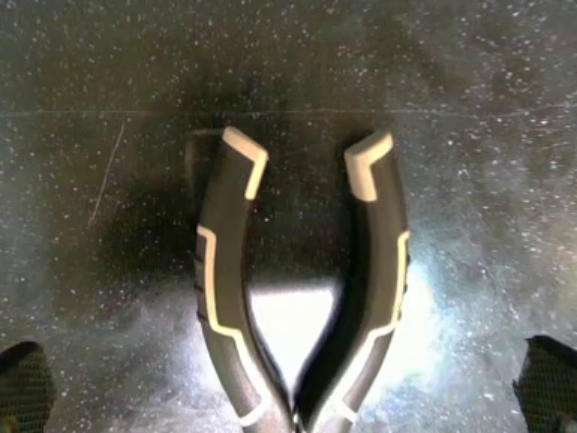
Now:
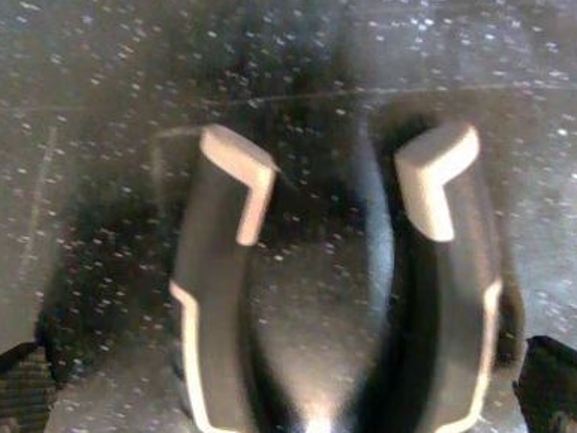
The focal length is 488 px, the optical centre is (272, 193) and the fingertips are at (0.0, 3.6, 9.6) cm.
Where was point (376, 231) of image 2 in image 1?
[332, 203]
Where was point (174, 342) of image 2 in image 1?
[196, 269]
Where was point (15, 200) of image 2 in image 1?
[91, 172]
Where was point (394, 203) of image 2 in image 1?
[343, 184]
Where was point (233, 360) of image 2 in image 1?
[237, 280]
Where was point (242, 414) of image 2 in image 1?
[240, 318]
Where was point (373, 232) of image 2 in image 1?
[330, 204]
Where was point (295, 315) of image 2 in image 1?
[276, 262]
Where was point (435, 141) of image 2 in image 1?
[367, 140]
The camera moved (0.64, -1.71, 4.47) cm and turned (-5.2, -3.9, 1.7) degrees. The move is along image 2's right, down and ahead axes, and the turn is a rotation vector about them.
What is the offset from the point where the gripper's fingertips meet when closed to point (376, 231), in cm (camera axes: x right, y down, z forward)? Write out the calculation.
Same point in image 1: (332, 203)
Lens distortion: small
With the camera's turn undone = (332, 203) rotated by (5.2, 3.9, -1.7) degrees = (366, 156)
Shift in y = 156 − 231 = -75 px
Pixels from centre = 156 − 193 = -37 px
Depth = (focal length × move down − pixels from centre × move ahead) / shift = (488 × (-1.71) − (-37) × 4.47) / (-75) = (-834.48 − (-165.39)) / (-75) = -669.09 / (-75) = 8.9 cm
Right of the camera = (x − centre x) × depth / focal length = (376 − 272) × 8.9 / 488 = 1.9 cm
Down from the camera = (y − centre y) × depth / focal length = (231 − 193) × 8.9 / 488 = 0.7 cm
From the fingertips = (right, down, depth) − fingertips = (1.9, 0.7, 8.9) − (0.0, 3.6, 9.6) = (1.9, -2.9, -0.7) cm
Between the fingers? no
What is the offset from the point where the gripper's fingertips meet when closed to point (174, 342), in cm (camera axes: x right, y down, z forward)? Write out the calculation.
Same point in image 1: (196, 269)
Lens distortion: small
With the camera's turn undone = (196, 269) rotated by (5.2, 3.9, -1.7) degrees = (232, 225)
Shift in y = 225 − 342 = -117 px
Pixels from centre = 225 − 193 = 32 px
Depth = (focal length × move down − pixels from centre × move ahead) / shift = (488 × (-1.71) − 32 × 4.47) / (-117) = (-834.48 − 143.04) / (-117) = -977.52 / (-117) = 8.4 cm
Right of the camera = (x − centre x) × depth / focal length = (174 − 272) × 8.4 / 488 = -1.7 cm
Down from the camera = (y − centre y) × depth / focal length = (342 − 193) × 8.4 / 488 = 2.6 cm
From the fingertips = (right, down, depth) − fingertips = (-1.7, 2.6, 8.4) − (0.0, 3.6, 9.6) = (-1.7, -1.0, -1.2) cm
Between the fingers? maybe
